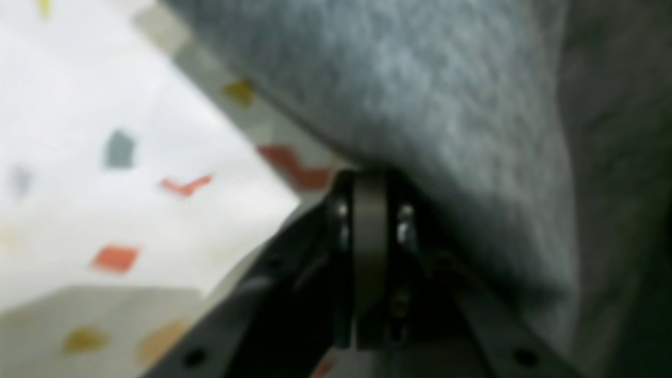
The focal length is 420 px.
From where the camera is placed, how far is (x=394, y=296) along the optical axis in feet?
0.307

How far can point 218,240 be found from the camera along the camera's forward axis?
0.108 metres

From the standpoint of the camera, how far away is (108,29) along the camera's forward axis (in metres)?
0.102

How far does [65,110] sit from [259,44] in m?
0.046

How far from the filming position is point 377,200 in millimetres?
95

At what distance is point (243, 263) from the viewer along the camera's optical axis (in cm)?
11.0

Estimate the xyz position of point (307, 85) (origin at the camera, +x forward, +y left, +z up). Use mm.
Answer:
(106, 7, 25)

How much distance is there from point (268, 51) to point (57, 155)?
54 millimetres

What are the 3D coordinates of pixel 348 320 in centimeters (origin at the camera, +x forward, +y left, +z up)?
(9.8, -0.3, -3.2)

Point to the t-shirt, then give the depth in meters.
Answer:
(441, 54), 0.097 meters

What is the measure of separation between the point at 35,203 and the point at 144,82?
0.120ft

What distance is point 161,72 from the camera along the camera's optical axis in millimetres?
105

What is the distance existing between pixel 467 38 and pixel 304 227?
0.058m

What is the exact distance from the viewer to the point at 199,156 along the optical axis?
0.107 meters

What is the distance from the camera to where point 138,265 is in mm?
104
